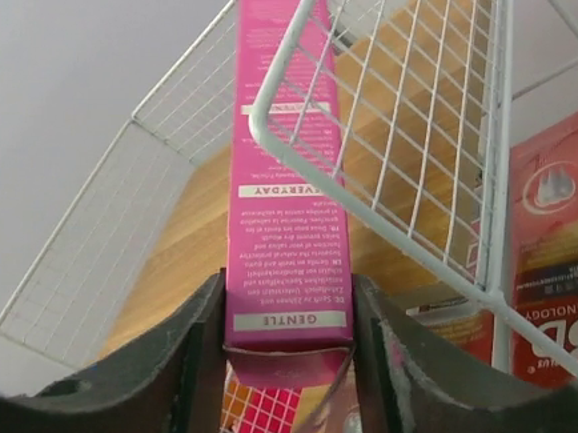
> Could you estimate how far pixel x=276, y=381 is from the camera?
13.9 centimeters
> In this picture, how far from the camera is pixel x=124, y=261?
39.0 centimeters
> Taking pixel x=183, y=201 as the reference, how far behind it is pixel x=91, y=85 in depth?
23.3 centimeters
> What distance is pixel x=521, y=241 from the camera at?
28.2 centimeters
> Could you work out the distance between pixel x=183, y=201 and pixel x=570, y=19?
28.9 centimeters
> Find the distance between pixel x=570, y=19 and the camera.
26.0 centimeters
